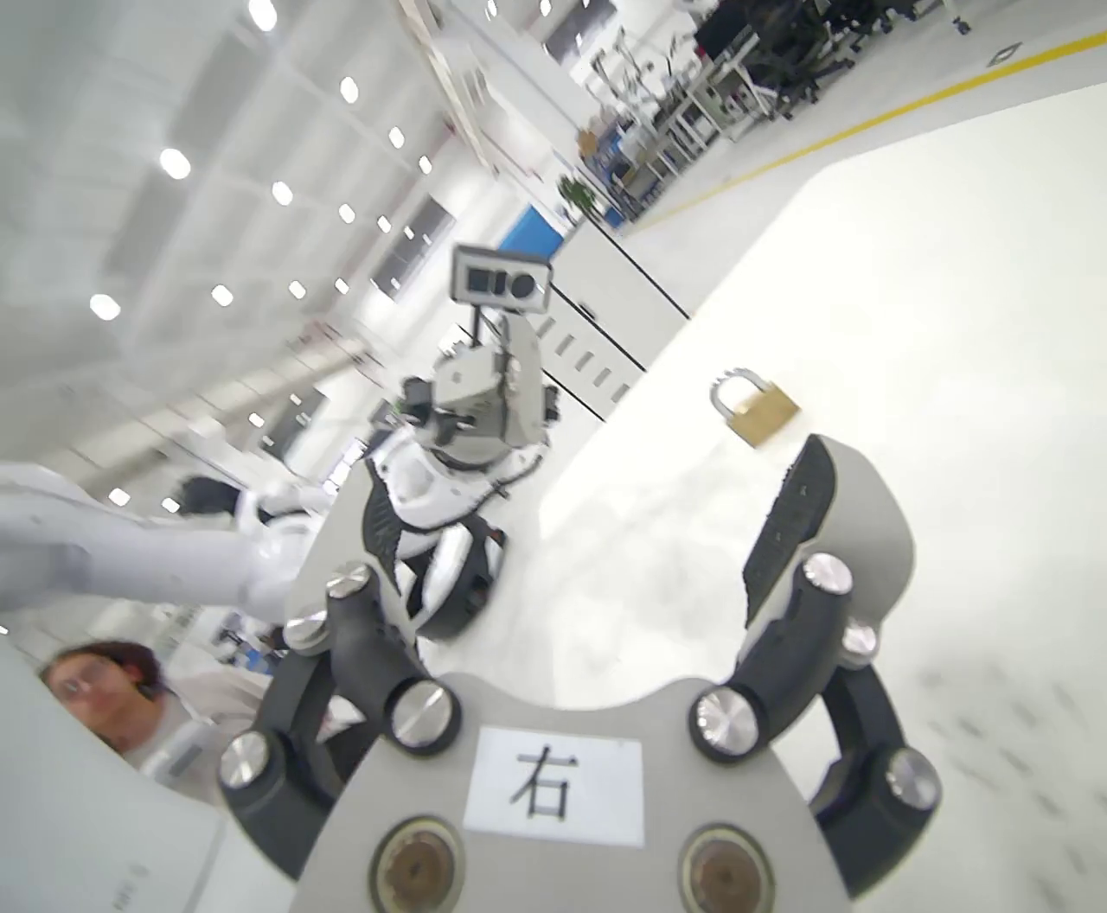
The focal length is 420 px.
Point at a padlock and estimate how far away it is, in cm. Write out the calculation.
Position in the image: (758, 417)
Endpoints: (728, 425), (770, 383)
Apparent size = √((770 − 728)² + (425 − 383)²) = 59 px
Physical size ≈ 4.2 cm
Depth = focal length × physical size ÷ apparent size = 420 × 4.2 ÷ 59 = 29.9 cm
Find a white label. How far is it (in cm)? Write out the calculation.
Position in the image: (536, 784)
Endpoints: (471, 778), (642, 795)
Apparent size = √((642 − 471)² + (795 − 778)²) = 172 px
Physical size ≈ 2.1 cm
Depth = focal length × physical size ÷ apparent size = 420 × 2.1 ÷ 172 = 5.1 cm
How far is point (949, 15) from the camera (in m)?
2.143
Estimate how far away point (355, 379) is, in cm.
580.6
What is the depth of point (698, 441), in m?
0.382
